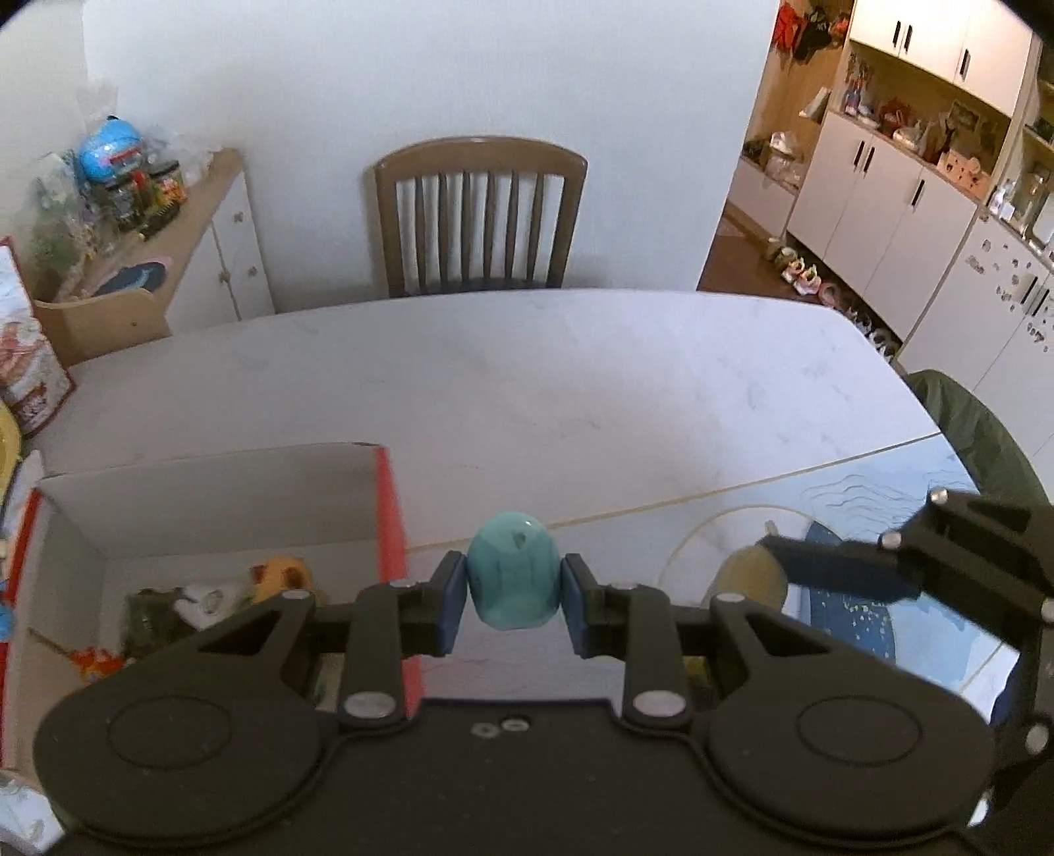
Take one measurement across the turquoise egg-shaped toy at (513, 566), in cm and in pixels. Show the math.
Real size ≈ 3.3 cm
Edge pixels: (513, 511), (513, 629)
Size in the image = 629 − 511 = 118 px
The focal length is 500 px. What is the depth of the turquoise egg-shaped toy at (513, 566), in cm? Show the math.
Depth = focal length × real size ÷ size in the image = 500 × 3.3 ÷ 118 = 14.0 cm
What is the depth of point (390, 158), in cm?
76.8
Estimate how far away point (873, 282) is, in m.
1.492
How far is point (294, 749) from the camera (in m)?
0.049
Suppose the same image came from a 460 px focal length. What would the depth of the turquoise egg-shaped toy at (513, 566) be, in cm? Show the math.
Depth = focal length × real size ÷ size in the image = 460 × 3.3 ÷ 118 = 12.9 cm
